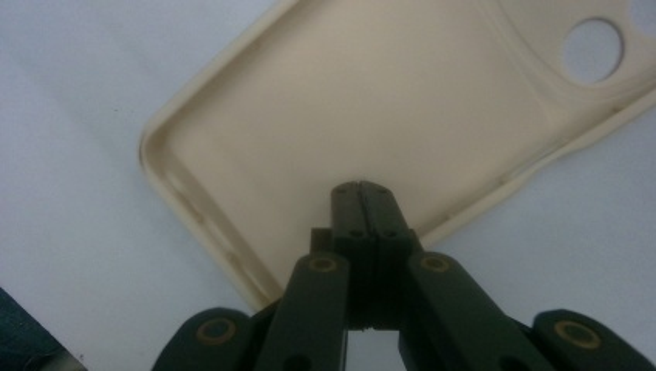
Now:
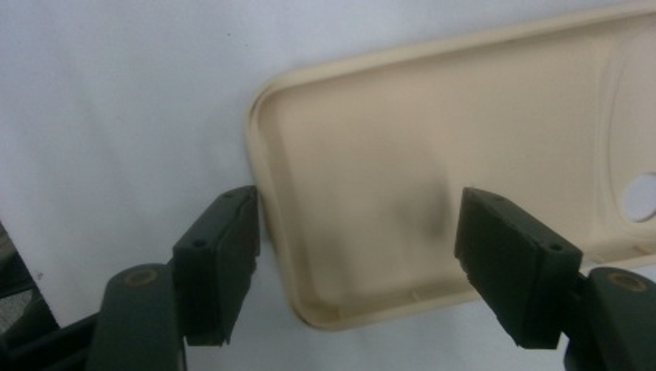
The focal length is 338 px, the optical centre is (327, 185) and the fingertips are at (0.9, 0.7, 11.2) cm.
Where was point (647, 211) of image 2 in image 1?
[611, 60]
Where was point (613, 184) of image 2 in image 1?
[541, 57]
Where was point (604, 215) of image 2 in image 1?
[553, 92]
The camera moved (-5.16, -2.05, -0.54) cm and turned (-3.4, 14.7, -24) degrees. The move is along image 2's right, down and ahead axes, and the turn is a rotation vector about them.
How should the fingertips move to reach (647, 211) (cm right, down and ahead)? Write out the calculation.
Match in image 1: (611, 60)
Lens distortion: small
With the camera's turn undone = (611, 60) rotated by (3.4, -14.7, 24) degrees = (515, 152)
Disparity in x = 515 - 647 = -132 px
Pixels from centre = 515 - 327 = 188 px
Depth = (focal length * move right - pixels from centre * move ahead) / disparity = (338 * (-5.16) - 188 * (-0.54)) / (-132) = (-1744.08 - (-101.52)) / (-132) = -1642.56 / (-132) = 12.4 cm
Right of the camera ≈ 11.9 cm
Down from the camera ≈ 0.9 cm
Offset = (right, down, depth) - fingertips = (11.9, 0.9, 12.4) - (0.9, 0.7, 11.2) = (11.0, 0.2, 1.2) cm
Between the fingers? no
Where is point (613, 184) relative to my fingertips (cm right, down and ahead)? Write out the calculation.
Match in image 1: (541, 57)
Lens distortion: small
With the camera's turn undone = (541, 57) rotated by (3.4, -14.7, 24) degrees = (471, 123)
Disparity in x = 471 - 613 = -142 px
Pixels from centre = 471 - 327 = 144 px
Depth = (focal length * move right - pixels from centre * move ahead) / disparity = (338 * (-5.16) - 144 * (-0.54)) / (-142) = (-1744.08 - (-77.76)) / (-142) = -1666.32 / (-142) = 11.7 cm
Right of the camera = (x - centre x) * depth / focal length = (613 - 327) * 11.7 / 338 = 9.9 cm
Down from the camera = (y - centre y) * depth / focal length = (184 - 185) * 11.7 / 338 = 0.0 cm
Offset = (right, down, depth) - fingertips = (9.9, 0.0, 11.7) - (0.9, 0.7, 11.2) = (9.0, -0.7, 0.5) cm
Between the fingers? no
